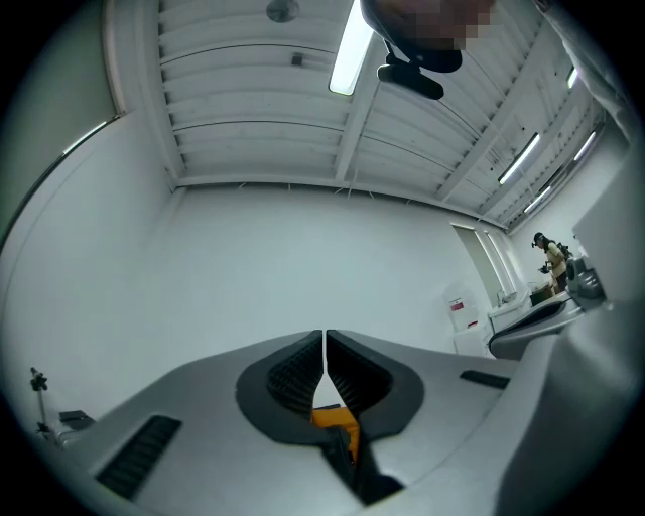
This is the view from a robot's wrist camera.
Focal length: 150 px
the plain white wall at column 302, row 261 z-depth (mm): 1206
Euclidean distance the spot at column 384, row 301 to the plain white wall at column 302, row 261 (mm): 743
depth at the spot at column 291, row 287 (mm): 1077
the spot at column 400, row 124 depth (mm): 1194
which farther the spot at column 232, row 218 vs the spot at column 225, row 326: spot at column 232, row 218
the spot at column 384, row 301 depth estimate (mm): 1170
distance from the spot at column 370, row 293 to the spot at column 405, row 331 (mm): 429
